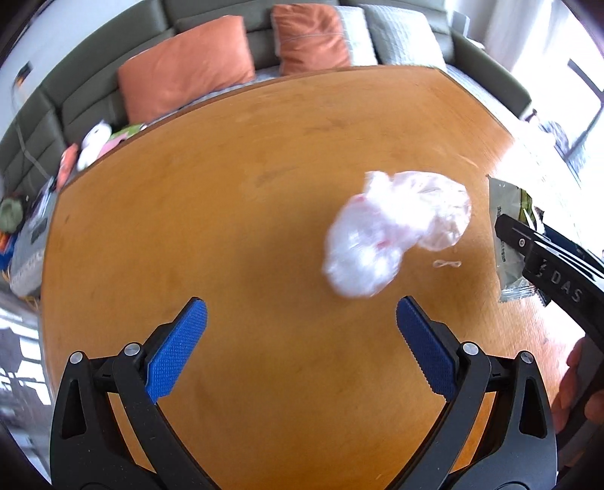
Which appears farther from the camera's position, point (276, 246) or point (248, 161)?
point (248, 161)

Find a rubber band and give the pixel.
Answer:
(444,263)

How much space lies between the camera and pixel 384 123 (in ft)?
0.763

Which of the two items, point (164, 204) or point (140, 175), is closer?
point (164, 204)

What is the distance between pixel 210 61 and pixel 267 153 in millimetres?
790

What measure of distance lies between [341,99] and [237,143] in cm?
14.1

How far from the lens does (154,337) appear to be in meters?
0.070

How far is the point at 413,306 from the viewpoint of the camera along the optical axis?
0.094m

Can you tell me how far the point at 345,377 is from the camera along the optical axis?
0.137 meters

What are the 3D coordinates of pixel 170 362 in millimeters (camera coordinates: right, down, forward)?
(-50, 46, 68)

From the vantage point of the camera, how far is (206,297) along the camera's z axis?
0.163 metres

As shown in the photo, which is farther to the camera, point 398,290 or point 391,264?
point 398,290

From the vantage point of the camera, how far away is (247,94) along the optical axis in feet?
0.881

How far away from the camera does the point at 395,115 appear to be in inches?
9.43

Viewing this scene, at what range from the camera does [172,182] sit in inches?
8.34

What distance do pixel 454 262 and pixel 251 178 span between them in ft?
0.630

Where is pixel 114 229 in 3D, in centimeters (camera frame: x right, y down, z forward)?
(-20.7, -1.2, 19.4)

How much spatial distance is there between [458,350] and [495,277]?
0.147 m
